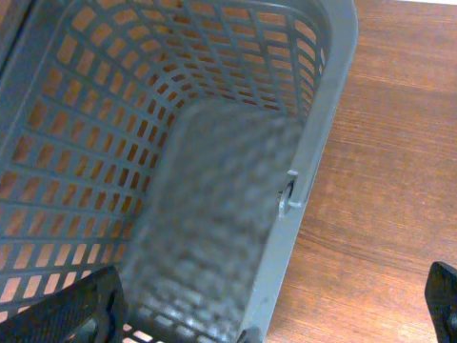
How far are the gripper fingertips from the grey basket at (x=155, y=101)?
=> From the fingertips, the distance to the grey basket at (x=155, y=101) comes to 42.0 centimetres.
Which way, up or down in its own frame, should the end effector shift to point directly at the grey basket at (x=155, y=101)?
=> To aim directly at the grey basket at (x=155, y=101), the end effector must shift, in its own frame, down.
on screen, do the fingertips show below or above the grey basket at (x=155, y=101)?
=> The fingertips appear below the grey basket at (x=155, y=101) in the 2D image.
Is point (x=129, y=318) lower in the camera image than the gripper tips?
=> Yes.
